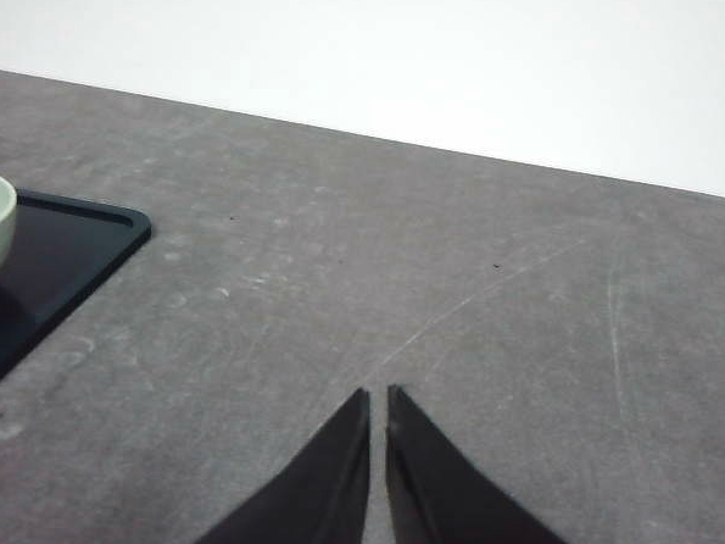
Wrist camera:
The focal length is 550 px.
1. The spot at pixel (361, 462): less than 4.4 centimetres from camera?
no
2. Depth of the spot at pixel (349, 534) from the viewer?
8.8 centimetres
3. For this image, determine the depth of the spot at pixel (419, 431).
10.1 centimetres
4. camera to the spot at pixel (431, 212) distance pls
53.8 centimetres
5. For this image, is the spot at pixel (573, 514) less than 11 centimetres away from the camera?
no
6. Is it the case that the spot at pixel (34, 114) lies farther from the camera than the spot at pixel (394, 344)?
yes
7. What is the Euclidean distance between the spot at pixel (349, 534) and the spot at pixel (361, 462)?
1.2 centimetres
